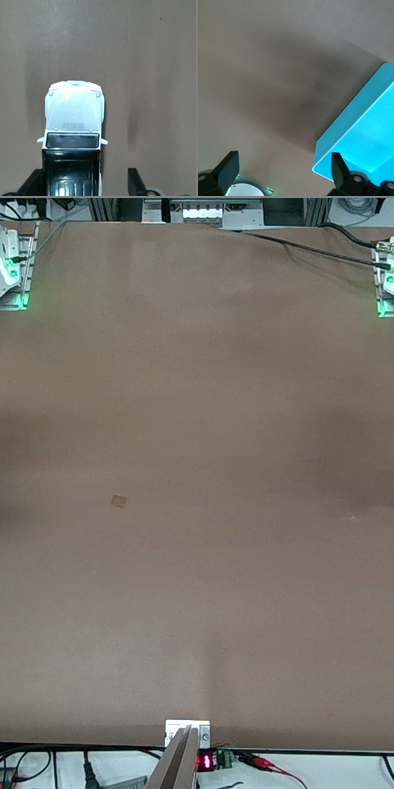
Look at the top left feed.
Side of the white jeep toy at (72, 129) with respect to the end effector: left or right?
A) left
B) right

A

